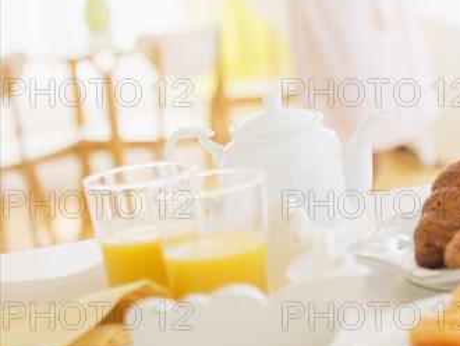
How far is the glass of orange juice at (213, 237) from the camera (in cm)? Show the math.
Opposite edges: (212, 169), (212, 292)
True span ~ 8.2 cm
Span in pixels = 292 - 169 = 123 px
Focal length ~ 1990 px
Distance from the camera = focal length * true span / span in pixels = 1990 * 8.2 / 123 = 132.7 cm
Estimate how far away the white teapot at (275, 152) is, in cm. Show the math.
Opposite edges: (168, 138), (373, 180)
True span ~ 15.5 cm
Span in pixels = sqrt((373 - 168)**2 + (180 - 138)**2) = 209 px
Distance from the camera = focal length * true span / span in pixels = 1990 * 15.5 / 209 = 147.6 cm
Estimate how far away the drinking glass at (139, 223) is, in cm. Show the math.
Opposite edges: (163, 160), (163, 286)
True span ~ 8.7 cm
Span in pixels = 286 - 160 = 126 px
Distance from the camera = focal length * true span / span in pixels = 1990 * 8.7 / 126 = 137.4 cm
